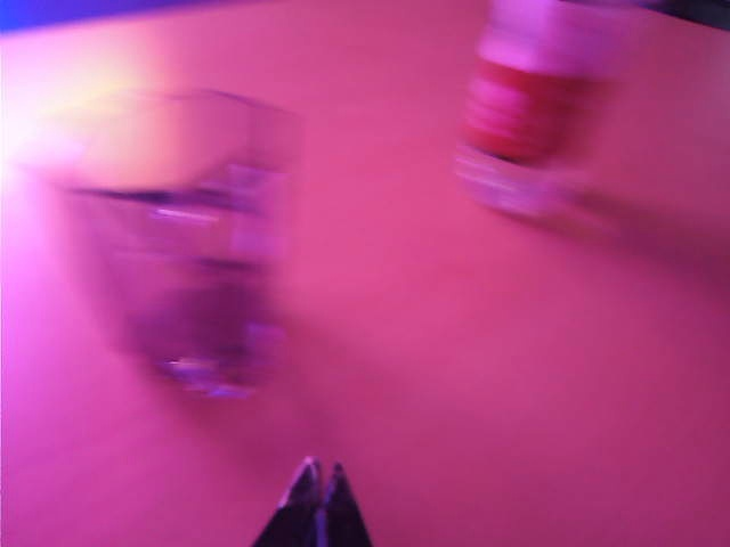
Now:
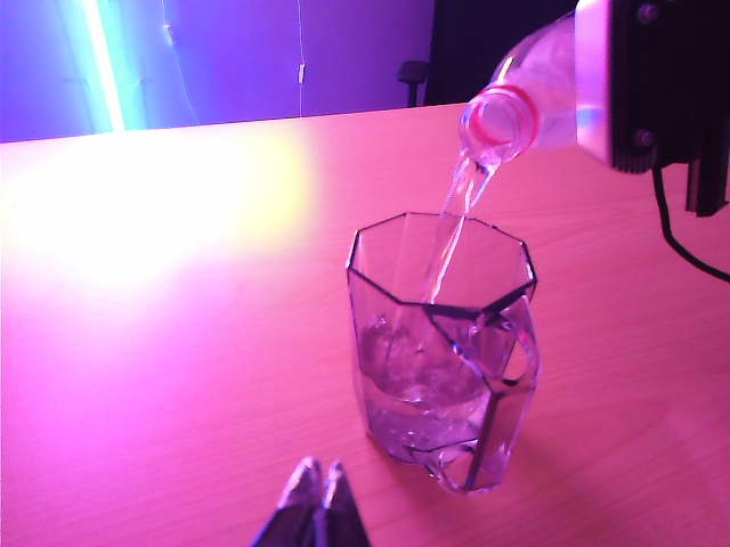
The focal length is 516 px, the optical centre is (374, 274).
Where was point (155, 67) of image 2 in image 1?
out of view
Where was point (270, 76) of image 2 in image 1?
out of view
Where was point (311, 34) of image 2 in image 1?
out of view
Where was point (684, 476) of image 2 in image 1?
[478, 332]
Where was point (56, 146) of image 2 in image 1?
out of view
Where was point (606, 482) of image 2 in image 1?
[402, 353]
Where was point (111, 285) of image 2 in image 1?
out of view
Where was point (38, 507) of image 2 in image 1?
out of view
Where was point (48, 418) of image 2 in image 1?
out of view
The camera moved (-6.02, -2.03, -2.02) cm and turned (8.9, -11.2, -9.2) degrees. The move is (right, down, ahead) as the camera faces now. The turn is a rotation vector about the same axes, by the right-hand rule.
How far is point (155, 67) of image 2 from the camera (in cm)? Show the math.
Same point in image 1: out of view, so can't triangulate
Estimated depth ≈ 158.9 cm
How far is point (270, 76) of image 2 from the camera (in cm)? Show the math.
Same point in image 1: out of view, so can't triangulate
Estimated depth ≈ 173.2 cm
